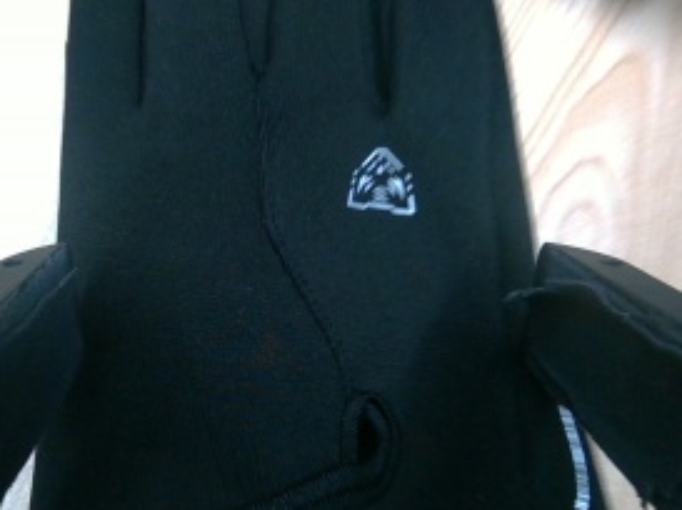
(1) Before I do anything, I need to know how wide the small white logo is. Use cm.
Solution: around 1.3 cm
